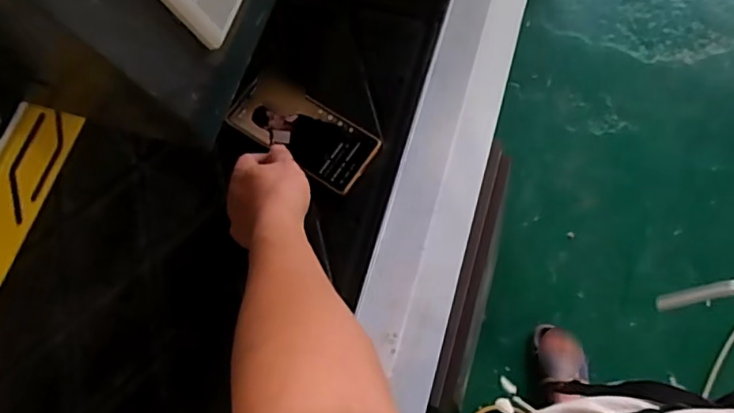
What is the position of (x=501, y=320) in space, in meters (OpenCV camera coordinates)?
(0.328, 0.278, 1.363)

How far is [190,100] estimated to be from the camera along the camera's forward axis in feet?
0.912

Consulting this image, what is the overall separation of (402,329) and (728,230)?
1.250 meters

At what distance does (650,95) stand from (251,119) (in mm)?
1340

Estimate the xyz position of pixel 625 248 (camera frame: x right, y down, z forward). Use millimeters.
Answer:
(664, 109, 1441)

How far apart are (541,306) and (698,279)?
1.414 feet

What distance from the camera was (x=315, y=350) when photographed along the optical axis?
0.293 meters

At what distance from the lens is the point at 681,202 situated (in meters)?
1.481

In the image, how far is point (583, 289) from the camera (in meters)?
1.397

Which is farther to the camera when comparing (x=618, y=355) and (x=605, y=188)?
(x=605, y=188)

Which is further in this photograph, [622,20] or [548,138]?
[622,20]

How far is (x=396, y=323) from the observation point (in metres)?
0.590

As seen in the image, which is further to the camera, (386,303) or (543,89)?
(543,89)

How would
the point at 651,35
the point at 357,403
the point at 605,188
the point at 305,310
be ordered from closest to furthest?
1. the point at 357,403
2. the point at 305,310
3. the point at 605,188
4. the point at 651,35

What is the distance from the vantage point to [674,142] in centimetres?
152.5

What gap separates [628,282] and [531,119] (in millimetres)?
491

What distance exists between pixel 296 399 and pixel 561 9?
1.670 metres

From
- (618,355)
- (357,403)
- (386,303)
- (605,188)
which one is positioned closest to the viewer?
(357,403)

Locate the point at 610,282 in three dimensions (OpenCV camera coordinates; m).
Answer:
(0.612, 0.190, 1.409)

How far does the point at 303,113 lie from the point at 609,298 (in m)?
1.076

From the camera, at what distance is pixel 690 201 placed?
148.0cm

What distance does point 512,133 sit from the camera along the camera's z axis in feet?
4.913

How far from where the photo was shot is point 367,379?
29.3cm
